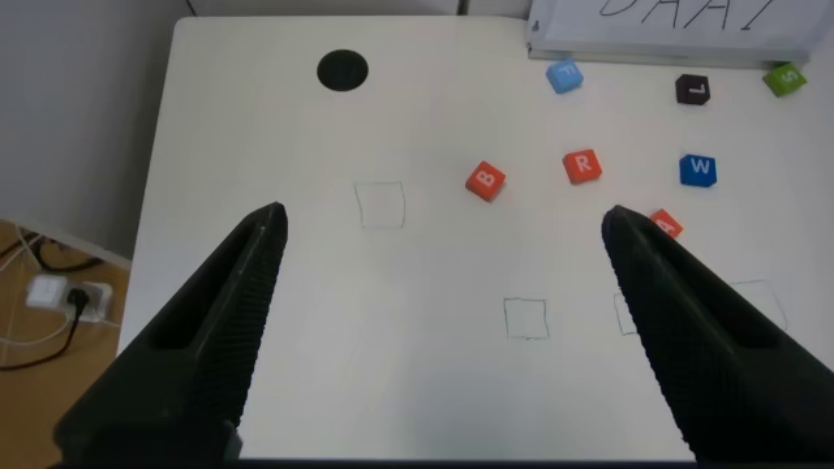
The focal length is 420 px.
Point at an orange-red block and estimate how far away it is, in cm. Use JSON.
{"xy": [583, 168], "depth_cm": 43.3}
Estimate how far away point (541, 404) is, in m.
0.375
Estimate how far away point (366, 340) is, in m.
0.388
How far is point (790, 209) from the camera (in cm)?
44.6
